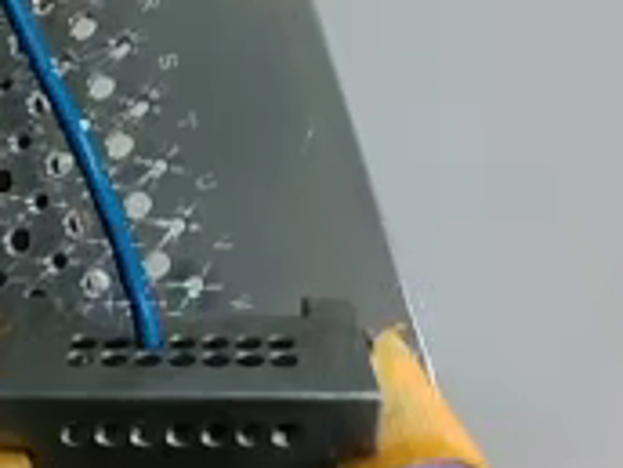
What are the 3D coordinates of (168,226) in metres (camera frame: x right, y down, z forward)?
(-0.045, -0.002, 0.340)

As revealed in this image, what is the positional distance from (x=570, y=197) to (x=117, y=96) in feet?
0.482

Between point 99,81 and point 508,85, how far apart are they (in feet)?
0.427

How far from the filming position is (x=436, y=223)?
1.162 ft

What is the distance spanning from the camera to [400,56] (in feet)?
1.160

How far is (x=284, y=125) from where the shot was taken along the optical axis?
0.345 meters

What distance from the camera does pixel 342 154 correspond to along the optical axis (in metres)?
0.347

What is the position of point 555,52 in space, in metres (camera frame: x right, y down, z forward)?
(0.077, -0.057, 0.360)

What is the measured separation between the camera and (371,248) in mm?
347

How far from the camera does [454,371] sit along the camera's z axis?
1.164 feet

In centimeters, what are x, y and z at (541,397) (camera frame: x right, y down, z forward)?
(7.2, 5.1, 35.9)

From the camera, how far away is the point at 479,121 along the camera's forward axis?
1.169ft

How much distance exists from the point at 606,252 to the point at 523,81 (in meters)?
0.060

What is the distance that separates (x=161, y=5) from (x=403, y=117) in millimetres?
85

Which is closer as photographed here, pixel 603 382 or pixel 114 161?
pixel 114 161

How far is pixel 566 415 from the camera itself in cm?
36.0

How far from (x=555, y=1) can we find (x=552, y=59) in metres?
0.019

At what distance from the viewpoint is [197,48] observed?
343 mm
